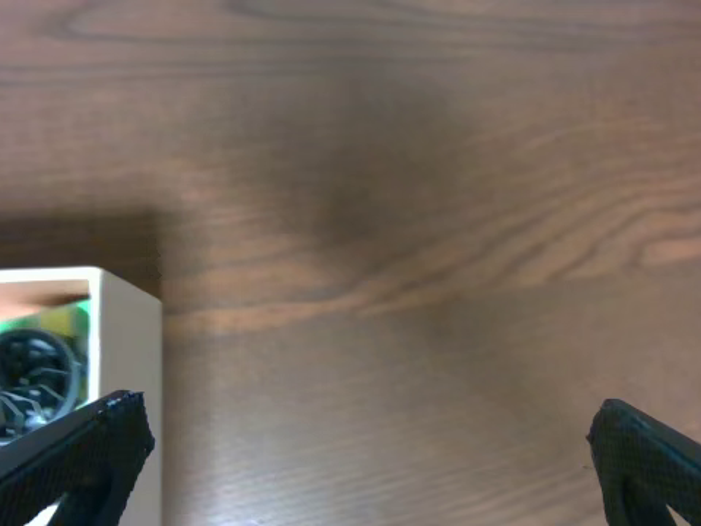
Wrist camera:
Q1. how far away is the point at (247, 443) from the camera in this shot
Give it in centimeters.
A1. ~29.9 cm

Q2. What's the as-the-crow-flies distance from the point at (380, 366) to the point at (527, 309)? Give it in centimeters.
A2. ~11.6 cm

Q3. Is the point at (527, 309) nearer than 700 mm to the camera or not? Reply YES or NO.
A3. YES

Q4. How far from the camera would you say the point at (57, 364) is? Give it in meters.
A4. ~0.230 m

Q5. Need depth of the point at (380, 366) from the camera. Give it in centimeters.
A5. ~31.9 cm

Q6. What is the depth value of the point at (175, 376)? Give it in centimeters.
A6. ~30.3 cm

